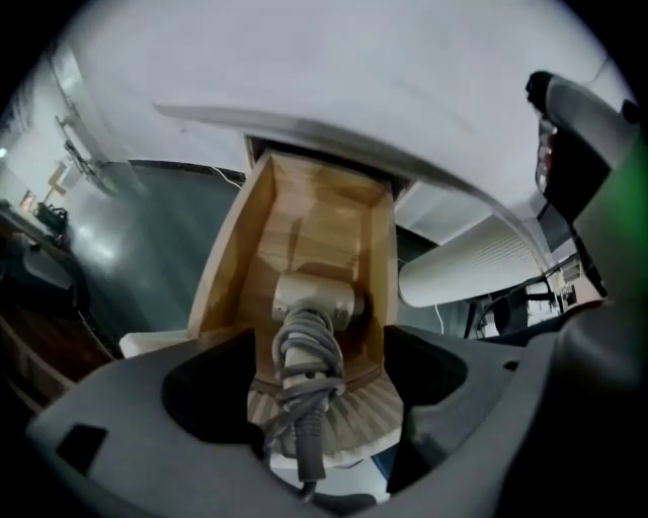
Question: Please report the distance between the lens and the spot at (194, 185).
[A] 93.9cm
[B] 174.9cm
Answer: [A] 93.9cm

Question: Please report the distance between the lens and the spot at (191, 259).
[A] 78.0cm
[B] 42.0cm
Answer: [A] 78.0cm

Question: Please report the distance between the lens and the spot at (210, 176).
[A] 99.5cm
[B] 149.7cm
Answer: [A] 99.5cm

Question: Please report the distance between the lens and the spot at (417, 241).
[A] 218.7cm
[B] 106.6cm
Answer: [B] 106.6cm

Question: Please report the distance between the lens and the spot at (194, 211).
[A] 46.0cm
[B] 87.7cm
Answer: [B] 87.7cm

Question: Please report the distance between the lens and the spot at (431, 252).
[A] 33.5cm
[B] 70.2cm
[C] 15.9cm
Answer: [B] 70.2cm

